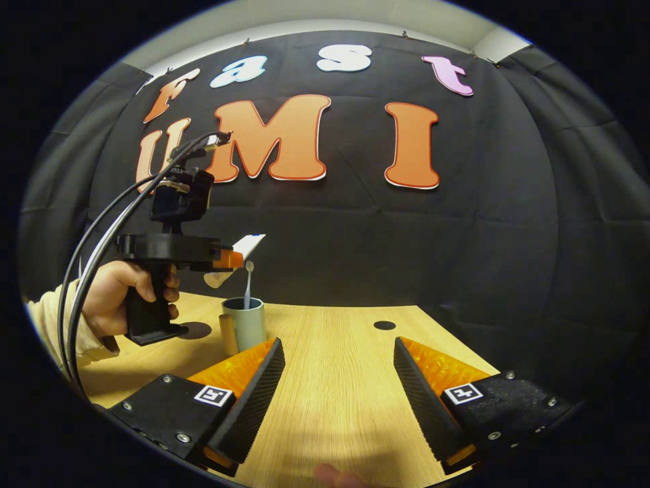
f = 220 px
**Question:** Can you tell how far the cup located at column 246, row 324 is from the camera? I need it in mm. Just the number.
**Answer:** 320

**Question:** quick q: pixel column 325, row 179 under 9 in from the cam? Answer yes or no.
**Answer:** No

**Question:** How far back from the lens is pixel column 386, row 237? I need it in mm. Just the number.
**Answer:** 543

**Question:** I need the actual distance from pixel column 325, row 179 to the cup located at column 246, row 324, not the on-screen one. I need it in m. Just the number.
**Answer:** 0.410

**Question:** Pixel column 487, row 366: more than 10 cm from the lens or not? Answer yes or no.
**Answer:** Yes

